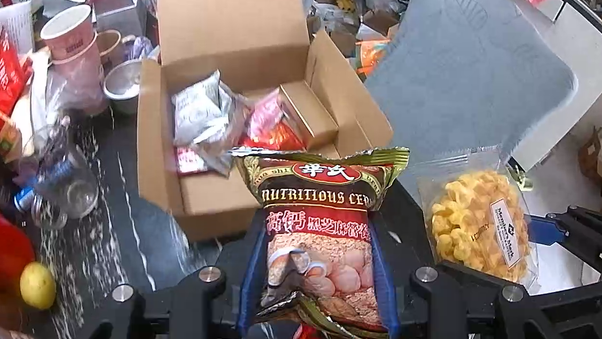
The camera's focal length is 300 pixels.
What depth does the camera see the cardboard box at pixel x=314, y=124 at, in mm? Around 405 millimeters
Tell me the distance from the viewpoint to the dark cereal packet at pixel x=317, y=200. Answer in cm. Around 10.7 centimeters
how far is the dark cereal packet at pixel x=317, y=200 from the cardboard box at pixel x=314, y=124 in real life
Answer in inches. Around 11.9 inches
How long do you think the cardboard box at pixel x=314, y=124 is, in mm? Around 108 millimeters
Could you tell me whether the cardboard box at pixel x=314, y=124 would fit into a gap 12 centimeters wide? Yep
